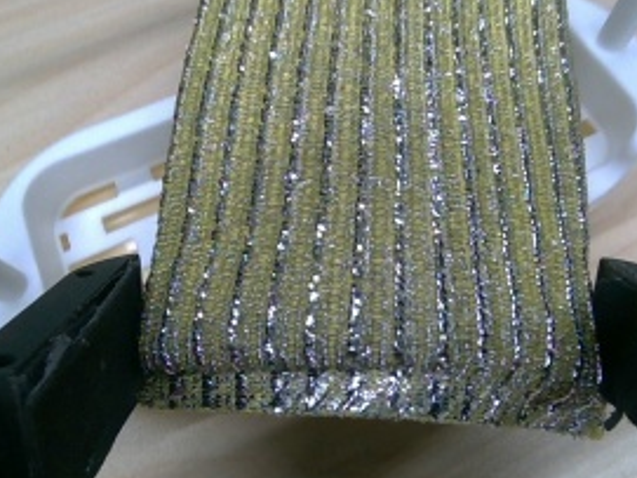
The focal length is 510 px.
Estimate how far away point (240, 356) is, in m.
0.080
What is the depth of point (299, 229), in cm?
8.6
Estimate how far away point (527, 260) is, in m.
0.082
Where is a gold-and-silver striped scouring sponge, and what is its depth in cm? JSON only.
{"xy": [370, 283], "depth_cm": 8.2}
